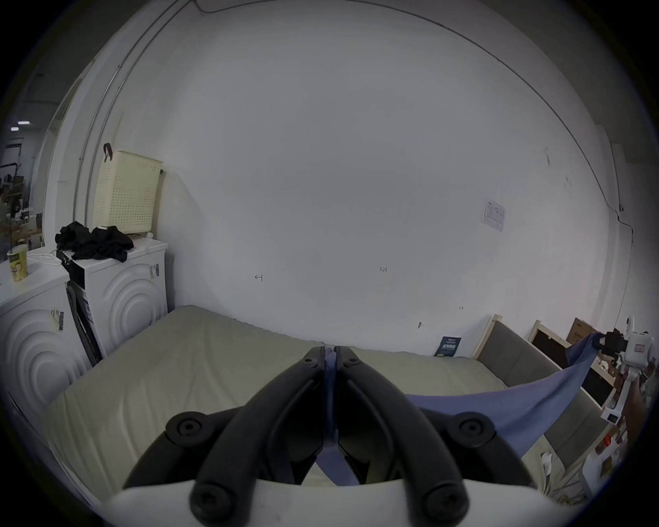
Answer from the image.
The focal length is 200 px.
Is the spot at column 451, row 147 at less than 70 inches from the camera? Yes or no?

yes

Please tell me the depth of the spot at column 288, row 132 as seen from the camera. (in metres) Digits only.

0.866

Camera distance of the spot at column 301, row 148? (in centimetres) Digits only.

88.6

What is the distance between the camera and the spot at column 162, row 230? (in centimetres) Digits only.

98.0

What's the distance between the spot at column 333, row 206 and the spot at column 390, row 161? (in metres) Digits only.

0.388

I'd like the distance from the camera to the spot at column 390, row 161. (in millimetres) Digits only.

893

